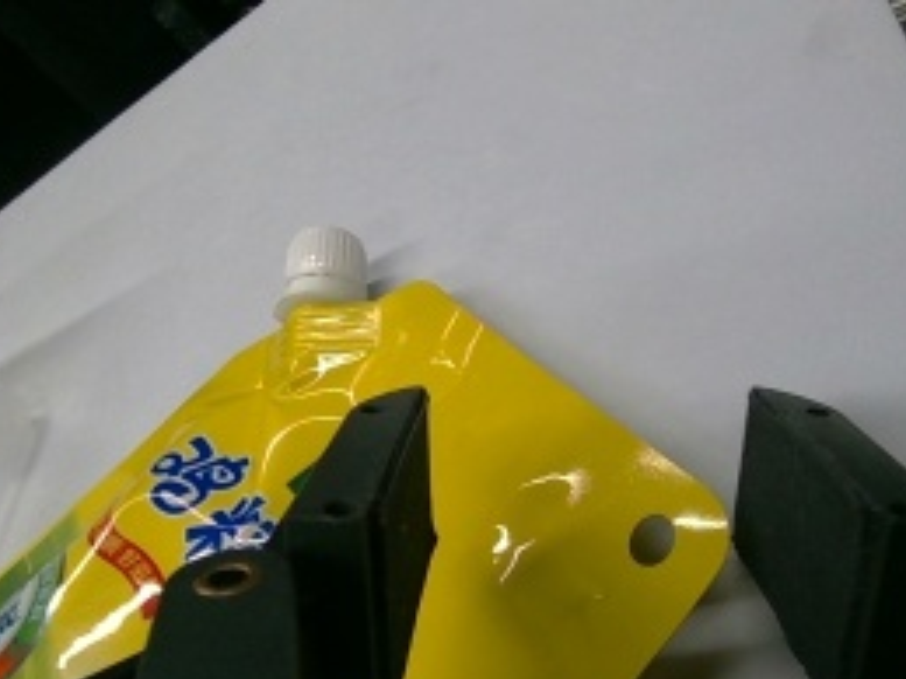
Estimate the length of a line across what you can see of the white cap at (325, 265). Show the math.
Real span: about 2.1 cm
Edges: (284, 276), (365, 256)
Span in the image = sqrt((365 - 284)^2 + (276 - 256)^2) = 83 px
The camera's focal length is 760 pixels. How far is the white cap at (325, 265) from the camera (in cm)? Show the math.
Depth = focal length * real span / span in the image = 760 * 2.1 / 83 = 19.2 cm
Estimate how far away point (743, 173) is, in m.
0.15
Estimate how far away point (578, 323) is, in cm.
15.5
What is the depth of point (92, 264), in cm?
34.3
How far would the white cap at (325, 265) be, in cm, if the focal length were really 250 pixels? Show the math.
Depth = focal length * real span / span in the image = 250 * 2.1 / 83 = 6.3 cm
